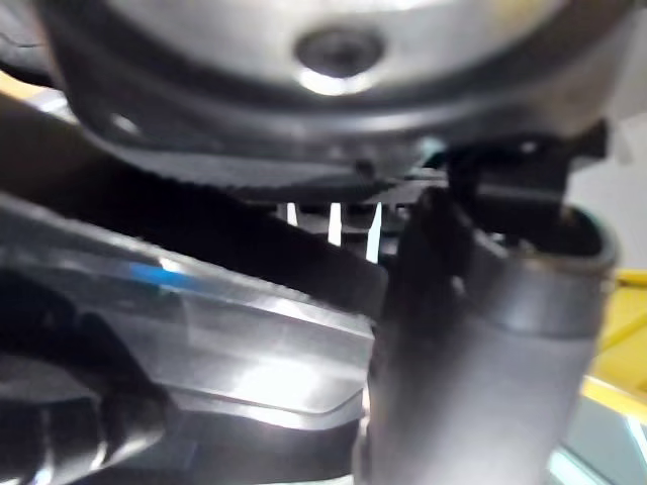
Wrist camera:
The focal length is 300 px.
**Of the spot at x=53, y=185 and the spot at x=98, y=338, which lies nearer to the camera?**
the spot at x=53, y=185

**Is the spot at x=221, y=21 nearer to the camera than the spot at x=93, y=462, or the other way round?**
the spot at x=221, y=21

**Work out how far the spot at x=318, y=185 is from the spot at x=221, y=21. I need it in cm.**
3.4 centimeters

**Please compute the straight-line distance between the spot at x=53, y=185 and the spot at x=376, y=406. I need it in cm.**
9.0 centimeters

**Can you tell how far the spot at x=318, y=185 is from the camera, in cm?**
6.9 centimeters

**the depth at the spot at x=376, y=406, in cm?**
7.4 centimeters

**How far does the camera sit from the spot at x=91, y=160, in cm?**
7.1 centimeters

